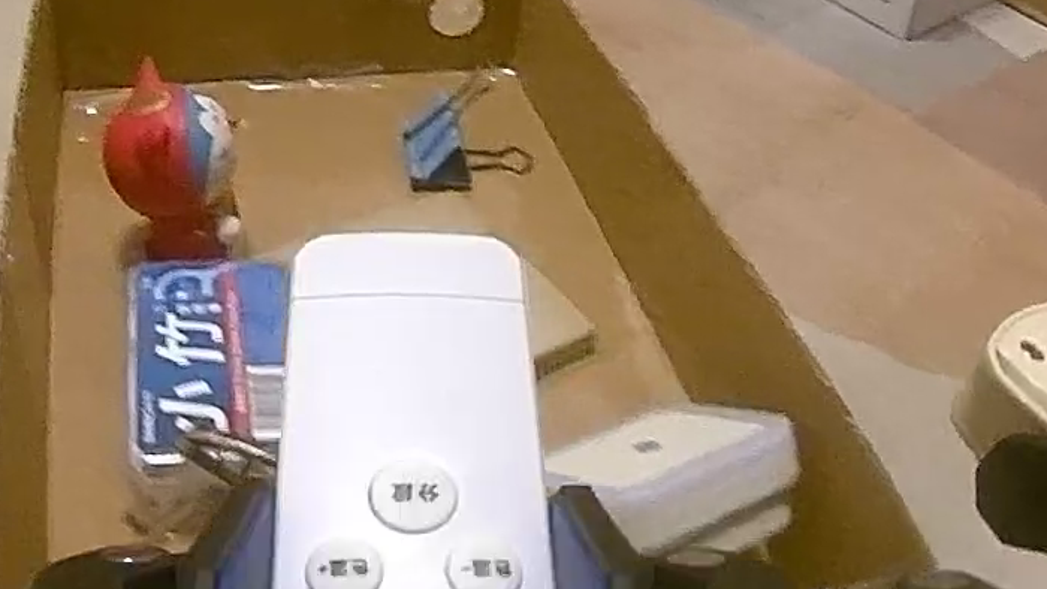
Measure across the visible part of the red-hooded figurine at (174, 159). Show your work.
Real size: about 4.3 cm
Edges: (104, 164), (233, 156)
Size in pixels = sqrt((233 - 104)^2 + (164 - 156)^2) = 129 px
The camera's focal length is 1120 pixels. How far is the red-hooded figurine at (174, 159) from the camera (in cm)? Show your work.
Depth = focal length * real size / size in pixels = 1120 * 4.3 / 129 = 37.3 cm
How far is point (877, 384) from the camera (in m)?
0.376
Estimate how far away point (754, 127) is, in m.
0.503
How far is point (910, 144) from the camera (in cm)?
50.5
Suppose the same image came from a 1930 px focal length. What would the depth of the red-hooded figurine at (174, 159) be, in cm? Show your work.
Depth = focal length * real size / size in pixels = 1930 * 4.3 / 129 = 64.3 cm
